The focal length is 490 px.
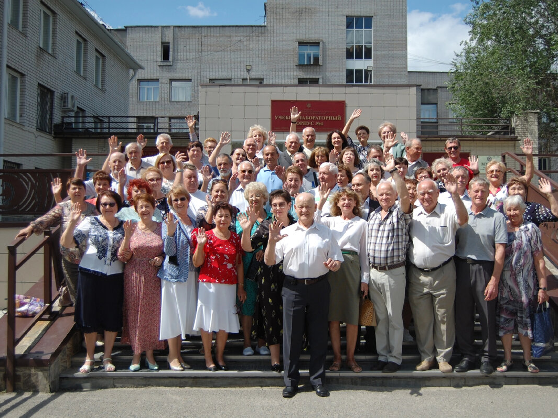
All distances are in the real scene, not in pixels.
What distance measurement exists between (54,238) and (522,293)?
16.7ft

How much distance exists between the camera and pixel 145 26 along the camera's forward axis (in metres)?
30.0

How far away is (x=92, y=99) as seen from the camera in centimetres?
2040

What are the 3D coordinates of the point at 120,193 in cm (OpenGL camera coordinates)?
(-190, 19, -596)

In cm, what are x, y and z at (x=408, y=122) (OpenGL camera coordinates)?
(331, 222, -1251)

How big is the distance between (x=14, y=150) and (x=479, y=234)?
14780mm

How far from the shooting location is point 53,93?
690 inches

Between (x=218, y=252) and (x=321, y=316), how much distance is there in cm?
118

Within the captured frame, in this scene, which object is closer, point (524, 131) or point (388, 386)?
point (388, 386)

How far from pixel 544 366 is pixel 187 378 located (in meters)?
3.65

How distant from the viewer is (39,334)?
5177mm

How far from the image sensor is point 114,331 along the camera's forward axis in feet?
16.2

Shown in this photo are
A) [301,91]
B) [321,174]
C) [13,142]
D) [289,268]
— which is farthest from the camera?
[13,142]

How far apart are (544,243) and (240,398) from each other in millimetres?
4676

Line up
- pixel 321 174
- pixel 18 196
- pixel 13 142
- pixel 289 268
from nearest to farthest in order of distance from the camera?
pixel 289 268
pixel 321 174
pixel 18 196
pixel 13 142

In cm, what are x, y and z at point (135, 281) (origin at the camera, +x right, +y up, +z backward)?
(-143, -72, -491)

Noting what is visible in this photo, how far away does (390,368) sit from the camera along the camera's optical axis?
15.7 feet

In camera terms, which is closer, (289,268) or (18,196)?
(289,268)

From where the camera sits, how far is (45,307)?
5456mm

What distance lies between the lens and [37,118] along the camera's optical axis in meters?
16.8

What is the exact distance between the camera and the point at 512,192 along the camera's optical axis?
212 inches

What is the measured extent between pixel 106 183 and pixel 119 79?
19.1 metres

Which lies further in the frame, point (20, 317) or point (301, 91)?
point (301, 91)
